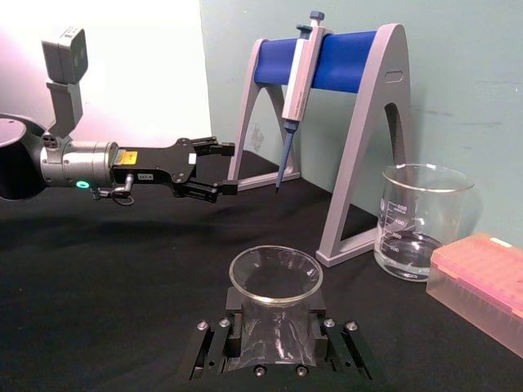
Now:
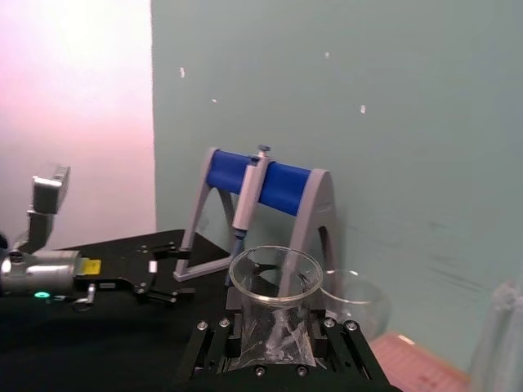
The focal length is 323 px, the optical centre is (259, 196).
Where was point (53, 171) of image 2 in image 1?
[63, 31]
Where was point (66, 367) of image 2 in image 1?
[116, 260]
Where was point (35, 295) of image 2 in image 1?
[77, 185]
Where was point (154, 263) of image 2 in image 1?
[193, 155]
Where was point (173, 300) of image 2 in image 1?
[214, 190]
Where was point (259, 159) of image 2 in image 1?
[311, 29]
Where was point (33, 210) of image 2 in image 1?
[49, 79]
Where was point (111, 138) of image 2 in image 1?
[161, 58]
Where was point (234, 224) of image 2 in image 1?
[284, 115]
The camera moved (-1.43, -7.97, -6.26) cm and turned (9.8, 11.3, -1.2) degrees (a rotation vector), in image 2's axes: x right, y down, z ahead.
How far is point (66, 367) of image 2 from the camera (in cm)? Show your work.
In image 1: (116, 260)
Lens distortion: small
Corrected for the turn = (116, 260) rotated by (-9.8, -11.3, 1.2) degrees = (18, 328)
Shift in x = 18 - 66 = -48 px
Pixels from centre = 18 - 259 = -241 px
Depth = (focal length · move right - pixels from centre · move ahead) / shift = (323 · (-1.43) - (-241) · (-6.26)) / (-48) = (-461.89 - 1508.66) / (-48) = -1970.55 / (-48) = 41.1 cm
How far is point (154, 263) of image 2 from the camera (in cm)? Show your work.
In image 1: (193, 155)
Lens distortion: small
Corrected for the turn = (193, 155) rotated by (-9.8, -11.3, 1.2) degrees = (124, 208)
Shift in y = 208 - 263 = -55 px
Pixels from centre = 208 - 196 = 12 px
Depth = (focal length · move down - pixels from centre · move ahead) / shift = (323 · (-7.97) - 12 · (-6.26)) / (-55) = (-2574.31 - (-75.12)) / (-55) = -2499.19 / (-55) = 45.4 cm
